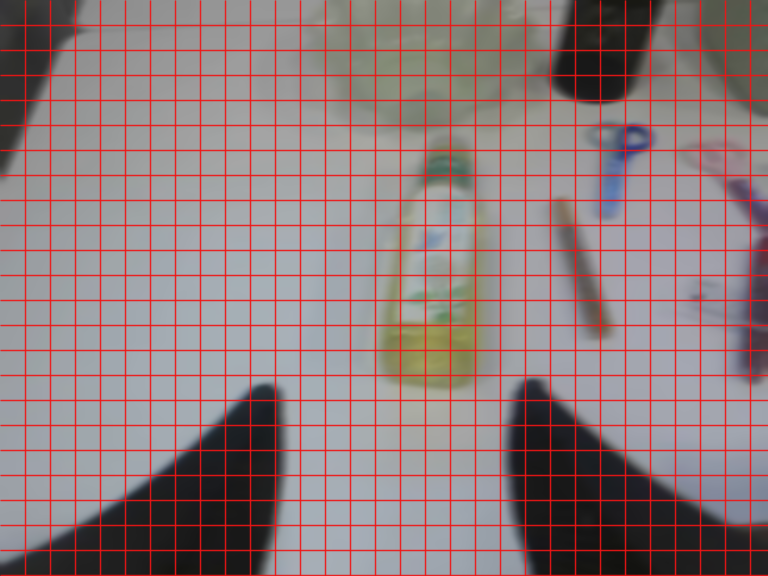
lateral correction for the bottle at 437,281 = right
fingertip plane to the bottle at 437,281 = 0.23 m
